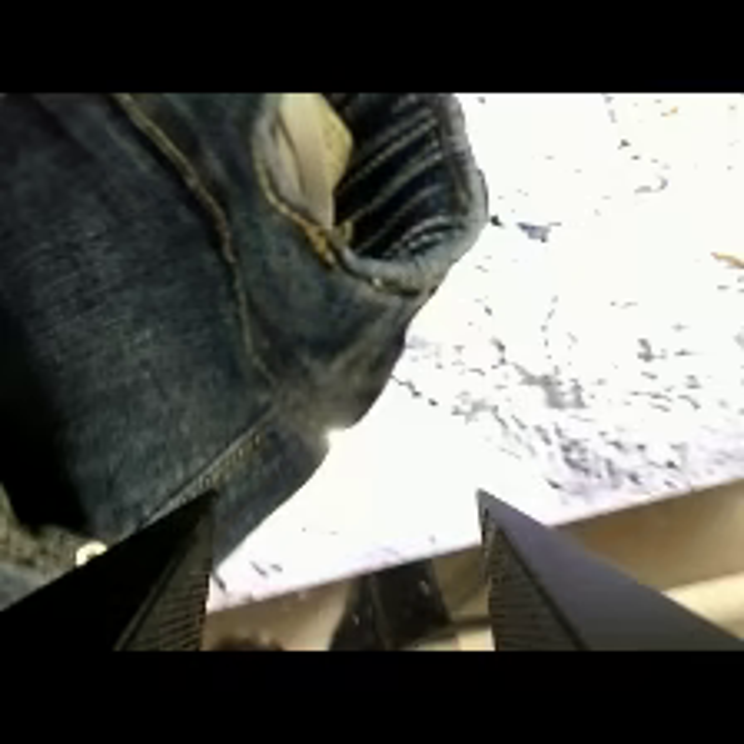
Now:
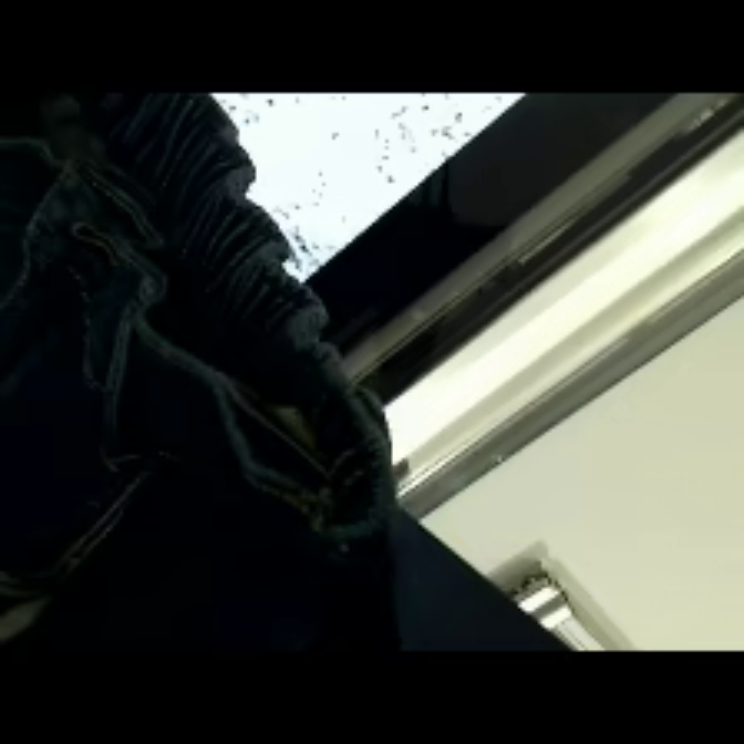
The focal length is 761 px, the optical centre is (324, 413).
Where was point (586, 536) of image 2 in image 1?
out of view
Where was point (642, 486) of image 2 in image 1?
out of view
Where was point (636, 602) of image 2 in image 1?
out of view
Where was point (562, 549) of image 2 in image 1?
out of view
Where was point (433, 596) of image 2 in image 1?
on the gripper
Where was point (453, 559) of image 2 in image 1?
on the gripper
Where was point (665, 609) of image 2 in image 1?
out of view
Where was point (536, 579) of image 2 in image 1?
out of view
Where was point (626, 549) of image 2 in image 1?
out of view
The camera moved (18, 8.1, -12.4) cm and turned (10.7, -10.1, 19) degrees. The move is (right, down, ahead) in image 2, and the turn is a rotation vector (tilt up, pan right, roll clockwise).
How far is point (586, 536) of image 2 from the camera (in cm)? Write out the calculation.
In image 1: out of view, so can't triangulate
Depth ≈ 37.6 cm
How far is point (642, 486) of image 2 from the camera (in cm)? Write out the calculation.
In image 1: out of view, so can't triangulate
Depth ≈ 36.9 cm
